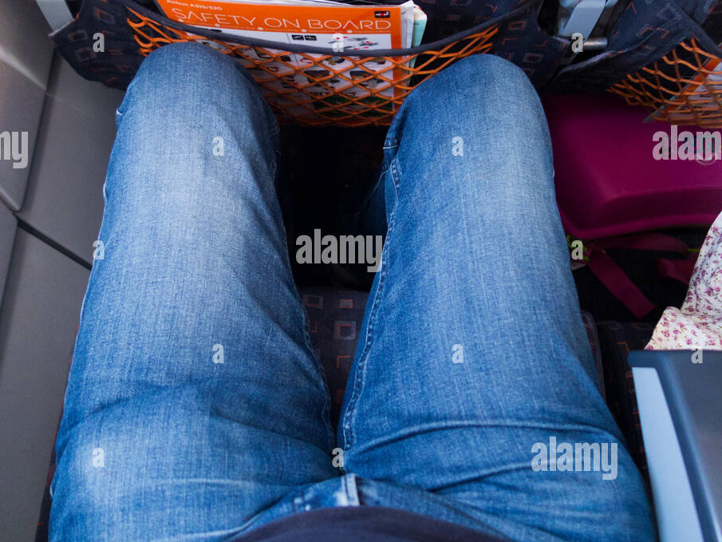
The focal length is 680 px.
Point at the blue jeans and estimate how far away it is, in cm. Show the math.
Position in the image: (251, 365)
Edges: (80, 323), (591, 365)
Apparent size = sqrt((591 - 80)^2 + (365 - 323)^2) = 513 px
Real size: about 42.2 cm
Distance from the camera = focal length * real size / apparent size = 680 * 42.2 / 513 = 55.9 cm
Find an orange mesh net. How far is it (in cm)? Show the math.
Position in the image: (325, 73)
Edges: (142, 54), (484, 51)
Apparent size = sqrt((484 - 142)^2 + (54 - 51)^2) = 342 px
Real size: about 34.6 cm
Distance from the camera = focal length * real size / apparent size = 680 * 34.6 / 342 = 68.8 cm
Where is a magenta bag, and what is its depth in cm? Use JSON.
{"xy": [660, 180], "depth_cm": 86.3}
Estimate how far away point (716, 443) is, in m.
0.47
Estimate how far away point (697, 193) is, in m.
0.88
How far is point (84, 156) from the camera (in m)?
0.82
